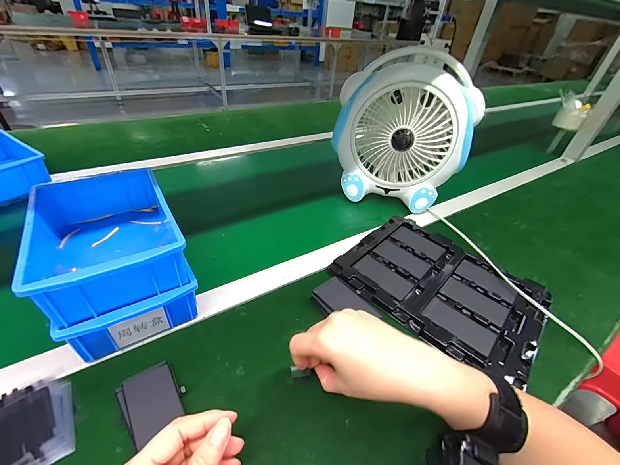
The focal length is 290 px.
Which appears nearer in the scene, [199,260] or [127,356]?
[127,356]

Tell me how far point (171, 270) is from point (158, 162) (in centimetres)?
49.6

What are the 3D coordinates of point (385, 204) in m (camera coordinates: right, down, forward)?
(0.165, -0.061, 0.632)

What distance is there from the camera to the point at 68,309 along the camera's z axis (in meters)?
0.27

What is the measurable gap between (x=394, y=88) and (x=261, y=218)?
424 mm

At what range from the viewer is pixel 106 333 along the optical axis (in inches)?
11.77

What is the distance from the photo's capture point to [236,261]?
0.76m

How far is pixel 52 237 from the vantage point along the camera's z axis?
0.35m

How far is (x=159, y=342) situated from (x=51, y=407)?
10.1cm

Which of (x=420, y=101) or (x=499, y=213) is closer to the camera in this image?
(x=420, y=101)

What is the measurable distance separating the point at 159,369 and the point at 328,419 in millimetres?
184

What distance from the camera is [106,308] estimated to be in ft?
0.94

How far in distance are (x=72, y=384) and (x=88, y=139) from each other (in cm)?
71.9

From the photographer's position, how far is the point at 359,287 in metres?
0.42

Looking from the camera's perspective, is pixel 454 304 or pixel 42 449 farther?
pixel 454 304

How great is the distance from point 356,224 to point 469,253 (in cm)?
24.4

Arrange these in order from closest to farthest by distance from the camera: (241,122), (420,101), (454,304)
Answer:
(454,304), (420,101), (241,122)

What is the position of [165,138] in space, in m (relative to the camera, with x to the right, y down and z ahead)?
(-0.396, -0.258, 0.796)

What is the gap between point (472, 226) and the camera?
0.60 metres

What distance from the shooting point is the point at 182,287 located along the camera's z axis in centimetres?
32.4

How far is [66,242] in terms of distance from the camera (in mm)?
365

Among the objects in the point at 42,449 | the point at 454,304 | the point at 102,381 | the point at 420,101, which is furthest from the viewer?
the point at 420,101

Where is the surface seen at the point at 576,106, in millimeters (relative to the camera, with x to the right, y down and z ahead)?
(1031, -485, 1122)
